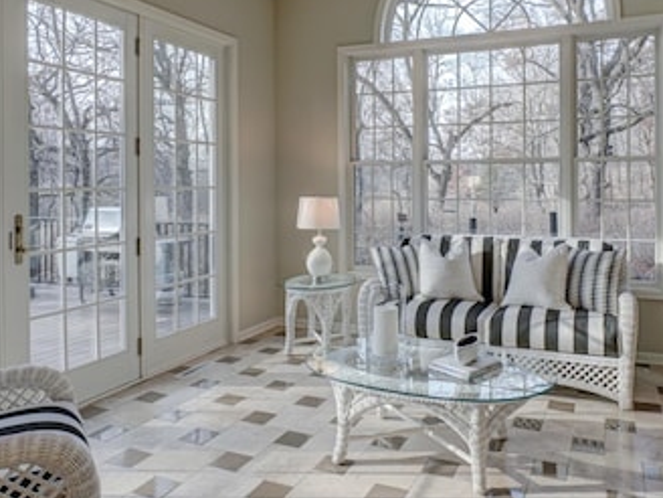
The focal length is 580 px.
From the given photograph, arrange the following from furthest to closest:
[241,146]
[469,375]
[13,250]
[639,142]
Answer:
[241,146], [639,142], [13,250], [469,375]

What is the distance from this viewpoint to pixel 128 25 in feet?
12.1

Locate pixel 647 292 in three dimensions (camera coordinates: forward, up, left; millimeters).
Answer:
(4008, -301, -2248)

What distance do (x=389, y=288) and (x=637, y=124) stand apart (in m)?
2.17

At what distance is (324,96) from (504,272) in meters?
2.19

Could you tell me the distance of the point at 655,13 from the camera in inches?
149

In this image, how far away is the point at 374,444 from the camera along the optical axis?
297cm

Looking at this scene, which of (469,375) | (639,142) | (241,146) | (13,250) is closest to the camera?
(469,375)

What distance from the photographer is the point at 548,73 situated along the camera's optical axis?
4.23m

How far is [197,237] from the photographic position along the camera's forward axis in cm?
447

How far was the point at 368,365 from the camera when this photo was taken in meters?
2.75

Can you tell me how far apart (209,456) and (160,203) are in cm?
184

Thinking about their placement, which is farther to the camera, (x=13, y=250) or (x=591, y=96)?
(x=591, y=96)

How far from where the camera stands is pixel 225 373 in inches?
162

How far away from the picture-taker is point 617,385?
332 centimetres

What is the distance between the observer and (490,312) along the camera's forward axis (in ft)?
12.1

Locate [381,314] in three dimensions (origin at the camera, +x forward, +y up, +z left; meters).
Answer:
(2.83, -0.30, -0.25)

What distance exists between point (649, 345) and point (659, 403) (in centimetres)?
82

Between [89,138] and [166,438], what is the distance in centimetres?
176

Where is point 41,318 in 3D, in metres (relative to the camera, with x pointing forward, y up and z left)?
(3.39, -0.36, 1.56)

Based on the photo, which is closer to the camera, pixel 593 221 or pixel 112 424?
pixel 112 424

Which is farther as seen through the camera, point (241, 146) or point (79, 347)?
point (241, 146)

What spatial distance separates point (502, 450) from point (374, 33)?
337cm
